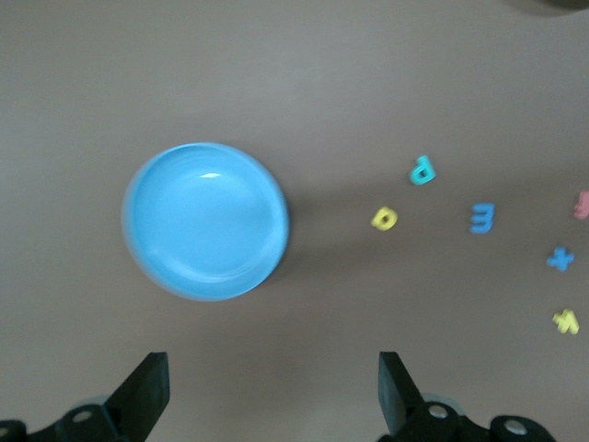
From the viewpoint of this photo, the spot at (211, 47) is 0.409 m away.
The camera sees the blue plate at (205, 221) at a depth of 0.453 m.
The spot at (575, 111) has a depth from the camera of 0.422 m.
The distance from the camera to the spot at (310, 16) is 0.400 m.
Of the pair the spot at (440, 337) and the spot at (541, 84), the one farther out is the spot at (440, 337).
